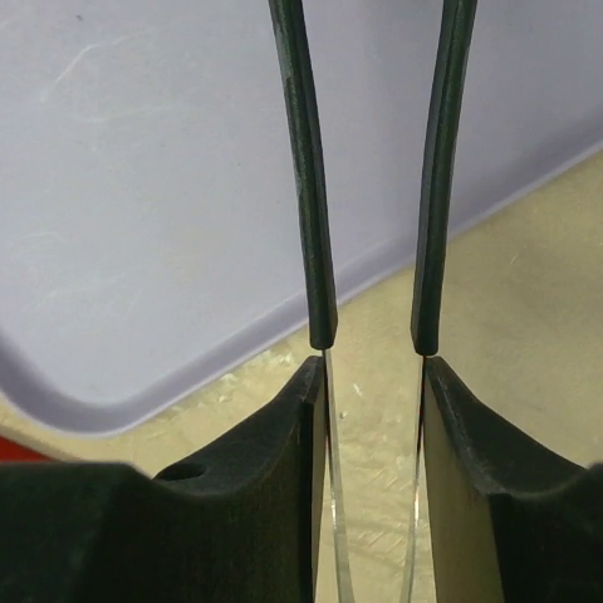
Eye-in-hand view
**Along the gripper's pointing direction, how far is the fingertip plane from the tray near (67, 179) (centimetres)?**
7.0 cm

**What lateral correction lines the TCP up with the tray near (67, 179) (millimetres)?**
left 107 mm

